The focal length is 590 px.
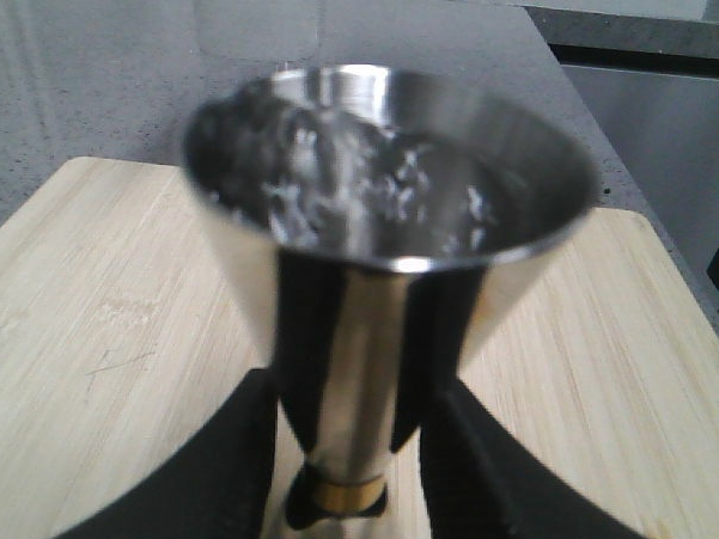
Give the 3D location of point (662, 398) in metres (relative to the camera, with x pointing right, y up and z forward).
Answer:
(0.099, -0.042, 0.198)

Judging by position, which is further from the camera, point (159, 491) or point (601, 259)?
point (601, 259)

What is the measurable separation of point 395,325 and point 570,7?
0.747 m

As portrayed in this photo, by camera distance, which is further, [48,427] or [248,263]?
[48,427]

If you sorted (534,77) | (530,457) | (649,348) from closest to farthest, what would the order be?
(530,457) < (649,348) < (534,77)

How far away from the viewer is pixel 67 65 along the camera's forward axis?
420 millimetres

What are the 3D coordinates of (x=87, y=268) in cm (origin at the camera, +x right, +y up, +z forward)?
(-10.2, 0.1, 22.2)

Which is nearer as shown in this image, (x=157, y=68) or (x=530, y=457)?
(x=530, y=457)

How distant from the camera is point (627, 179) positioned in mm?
356

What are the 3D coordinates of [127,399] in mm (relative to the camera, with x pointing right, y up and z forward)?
(-69, -39, 178)

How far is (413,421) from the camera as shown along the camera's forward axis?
0.342ft

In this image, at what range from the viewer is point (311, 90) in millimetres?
94

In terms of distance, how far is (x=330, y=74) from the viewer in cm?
9.5

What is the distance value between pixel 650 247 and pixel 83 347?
0.233m

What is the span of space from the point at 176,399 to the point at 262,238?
5.17 inches

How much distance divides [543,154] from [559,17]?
69.9 centimetres

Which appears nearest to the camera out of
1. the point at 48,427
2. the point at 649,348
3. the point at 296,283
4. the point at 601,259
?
the point at 296,283

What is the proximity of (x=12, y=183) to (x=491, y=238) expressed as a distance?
279 millimetres

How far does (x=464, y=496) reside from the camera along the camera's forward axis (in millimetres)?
102

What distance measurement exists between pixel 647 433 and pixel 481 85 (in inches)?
13.41

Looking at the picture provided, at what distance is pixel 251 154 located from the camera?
9.1cm

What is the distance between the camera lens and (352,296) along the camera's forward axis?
0.066 meters

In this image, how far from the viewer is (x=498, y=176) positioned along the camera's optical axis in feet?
0.320
